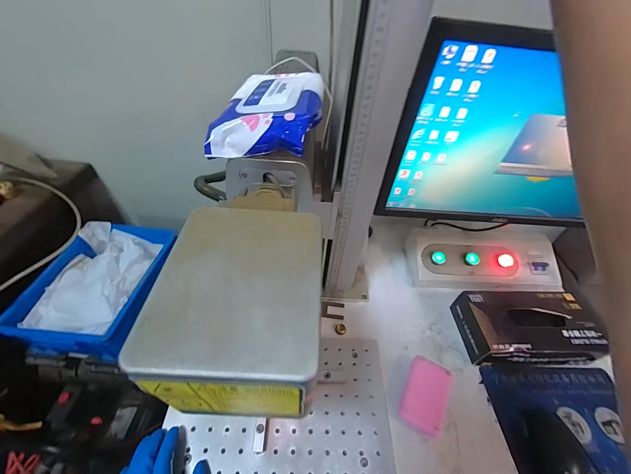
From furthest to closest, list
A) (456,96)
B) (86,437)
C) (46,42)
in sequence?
(46,42)
(86,437)
(456,96)

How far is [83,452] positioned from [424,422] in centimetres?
81.4

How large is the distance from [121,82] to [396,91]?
94.5 centimetres

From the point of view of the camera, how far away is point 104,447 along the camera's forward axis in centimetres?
71.8

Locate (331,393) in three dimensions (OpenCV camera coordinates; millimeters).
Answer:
(26, 259, 454)

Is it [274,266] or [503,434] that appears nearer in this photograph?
[274,266]

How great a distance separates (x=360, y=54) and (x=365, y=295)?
44.1 cm

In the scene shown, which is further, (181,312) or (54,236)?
(54,236)

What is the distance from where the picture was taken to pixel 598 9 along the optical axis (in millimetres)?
151

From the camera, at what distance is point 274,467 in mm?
384

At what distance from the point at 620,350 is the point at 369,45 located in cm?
30.0

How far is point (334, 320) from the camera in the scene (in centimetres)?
54.5

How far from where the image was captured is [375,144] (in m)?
0.340

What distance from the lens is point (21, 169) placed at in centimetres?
68.6

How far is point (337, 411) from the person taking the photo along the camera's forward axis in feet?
1.435

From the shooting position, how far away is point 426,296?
1.977 ft

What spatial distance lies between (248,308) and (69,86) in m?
1.079

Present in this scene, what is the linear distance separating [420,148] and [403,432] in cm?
42.7

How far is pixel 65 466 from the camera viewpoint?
2.137 ft

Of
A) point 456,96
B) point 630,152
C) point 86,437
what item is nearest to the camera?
point 630,152

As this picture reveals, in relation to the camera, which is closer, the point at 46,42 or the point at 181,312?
the point at 181,312

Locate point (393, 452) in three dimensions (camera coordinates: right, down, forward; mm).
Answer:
(115, 320, 408)

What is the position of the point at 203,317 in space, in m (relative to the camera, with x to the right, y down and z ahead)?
(-0.061, 0.044, 0.150)
